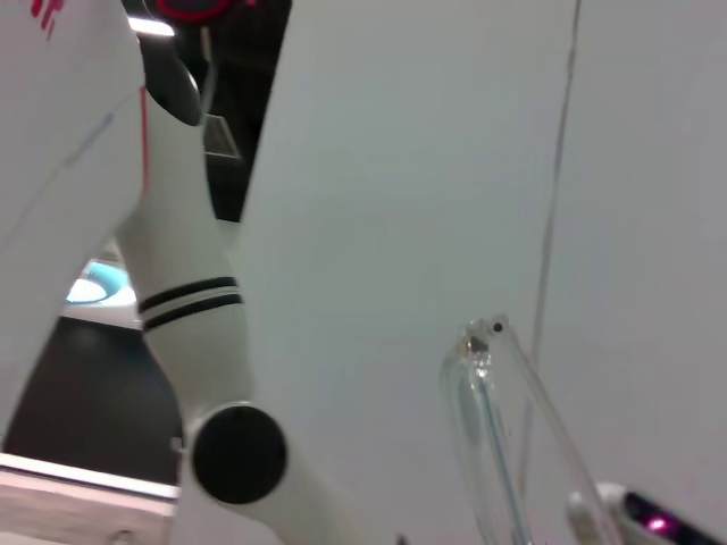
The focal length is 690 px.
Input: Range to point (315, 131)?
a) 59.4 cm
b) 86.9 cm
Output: b
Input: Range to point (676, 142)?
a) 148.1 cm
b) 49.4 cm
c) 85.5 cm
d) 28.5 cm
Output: c
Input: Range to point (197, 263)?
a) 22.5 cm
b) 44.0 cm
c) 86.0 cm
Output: b
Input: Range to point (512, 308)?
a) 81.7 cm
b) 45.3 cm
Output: a
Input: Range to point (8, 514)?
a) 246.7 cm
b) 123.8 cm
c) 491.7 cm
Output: a
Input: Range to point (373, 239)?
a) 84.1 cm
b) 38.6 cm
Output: a
